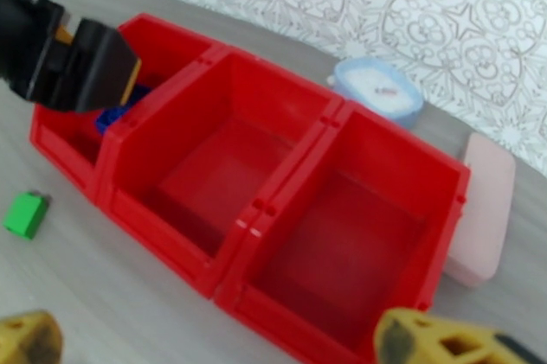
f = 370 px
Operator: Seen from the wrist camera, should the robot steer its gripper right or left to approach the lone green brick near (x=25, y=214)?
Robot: Left
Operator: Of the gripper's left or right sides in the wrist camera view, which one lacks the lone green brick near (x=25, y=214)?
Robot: Right
